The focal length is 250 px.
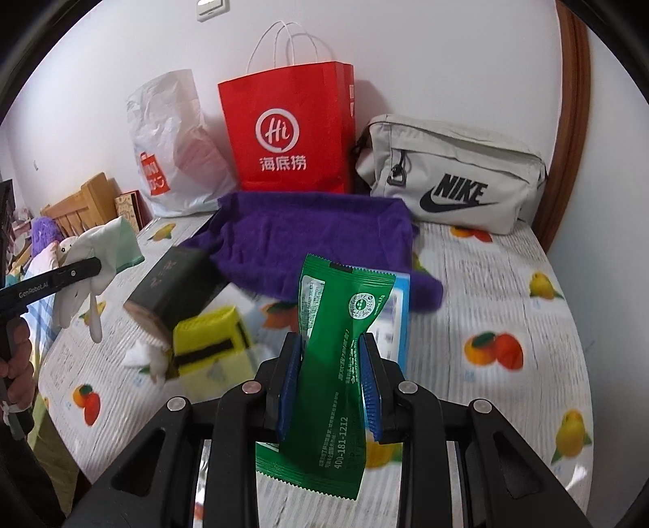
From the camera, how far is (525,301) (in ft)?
0.915

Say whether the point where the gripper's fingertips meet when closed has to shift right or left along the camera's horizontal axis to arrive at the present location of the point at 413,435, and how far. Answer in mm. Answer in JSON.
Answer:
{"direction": "right", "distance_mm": 21}

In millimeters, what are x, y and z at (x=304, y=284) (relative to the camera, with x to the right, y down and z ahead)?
(-13, 4, 131)

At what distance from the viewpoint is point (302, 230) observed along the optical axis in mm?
414

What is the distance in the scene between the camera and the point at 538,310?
265 mm

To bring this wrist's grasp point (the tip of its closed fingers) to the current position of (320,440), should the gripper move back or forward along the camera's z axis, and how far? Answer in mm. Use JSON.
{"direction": "back", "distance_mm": 45}

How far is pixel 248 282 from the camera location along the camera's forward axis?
31.2 centimetres

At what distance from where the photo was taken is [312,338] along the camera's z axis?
0.369 feet

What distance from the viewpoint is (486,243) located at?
1.226 feet

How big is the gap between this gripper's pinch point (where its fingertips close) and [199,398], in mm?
145

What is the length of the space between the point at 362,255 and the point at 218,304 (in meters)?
0.213

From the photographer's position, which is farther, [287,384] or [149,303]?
[149,303]

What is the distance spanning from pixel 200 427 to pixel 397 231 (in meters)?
0.340

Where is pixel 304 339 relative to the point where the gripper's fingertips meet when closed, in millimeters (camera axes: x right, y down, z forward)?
(-13, -7, -16)

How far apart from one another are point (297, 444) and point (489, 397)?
221mm

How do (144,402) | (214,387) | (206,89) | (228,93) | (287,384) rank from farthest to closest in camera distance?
(206,89)
(228,93)
(144,402)
(214,387)
(287,384)

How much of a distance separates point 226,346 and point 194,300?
0.447 ft

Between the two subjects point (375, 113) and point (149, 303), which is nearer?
point (149, 303)

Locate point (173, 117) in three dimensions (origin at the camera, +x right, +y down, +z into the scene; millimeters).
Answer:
(-292, -297, 329)

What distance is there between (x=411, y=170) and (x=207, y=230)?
14.44 inches

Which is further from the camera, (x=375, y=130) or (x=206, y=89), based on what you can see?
(x=206, y=89)

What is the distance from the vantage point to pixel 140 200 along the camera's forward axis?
2.324ft

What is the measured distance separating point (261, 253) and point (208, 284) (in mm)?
98

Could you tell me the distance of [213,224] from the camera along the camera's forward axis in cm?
41.3

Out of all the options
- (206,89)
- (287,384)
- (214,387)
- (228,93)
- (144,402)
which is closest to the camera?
(287,384)

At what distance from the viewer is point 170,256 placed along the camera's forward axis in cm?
29.6

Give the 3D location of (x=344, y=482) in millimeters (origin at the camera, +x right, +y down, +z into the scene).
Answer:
(6, 84, 76)
